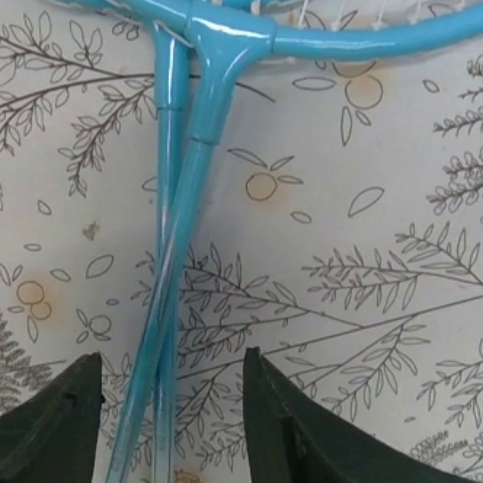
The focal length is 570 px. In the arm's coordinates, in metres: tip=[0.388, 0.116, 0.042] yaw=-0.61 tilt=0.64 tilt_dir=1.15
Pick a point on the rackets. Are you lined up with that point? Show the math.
Rackets: pixel (191, 41)
Going straight down, the gripper lands at: (184, 336)
Offset right in the image: about 0.004 m
Offset up in the image: about 0.082 m
Image right, in the arm's axes = (cos(yaw), sin(yaw)) = (cos(-0.61), sin(-0.61)) = (0.820, -0.573)
Image up, in the arm's axes = (-sin(yaw), cos(yaw)) = (0.573, 0.820)
Move = offset right * image right + offset up * image up = 0.004 * (0.820, -0.573) + 0.082 * (0.573, 0.820) = (0.050, 0.065) m
New position = tip + move = (0.388, 0.116) + (0.050, 0.065) = (0.438, 0.181) m
Length of the move = sqrt(0.050^2 + 0.065^2) = 0.082 m
Lined up (within 0.02 m)? 0.082 >= 0.02, so no
